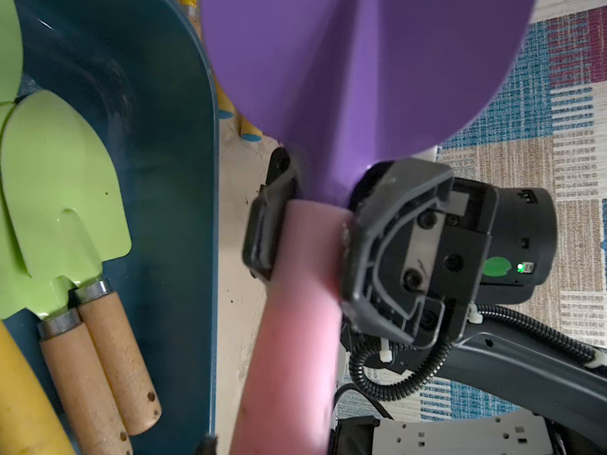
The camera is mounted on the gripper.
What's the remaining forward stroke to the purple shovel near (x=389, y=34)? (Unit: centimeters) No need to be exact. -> Around 4 cm forward.
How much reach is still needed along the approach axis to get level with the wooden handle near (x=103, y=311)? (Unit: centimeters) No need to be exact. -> About 9 cm.
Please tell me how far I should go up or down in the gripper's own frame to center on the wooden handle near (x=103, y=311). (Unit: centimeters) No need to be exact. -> Move 3 cm down.
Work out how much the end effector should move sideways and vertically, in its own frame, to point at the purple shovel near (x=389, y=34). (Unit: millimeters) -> The gripper should go 27 mm right and 94 mm up.
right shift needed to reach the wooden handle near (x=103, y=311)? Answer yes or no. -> No
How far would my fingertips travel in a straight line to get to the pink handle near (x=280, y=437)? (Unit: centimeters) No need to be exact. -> That's about 2 cm.
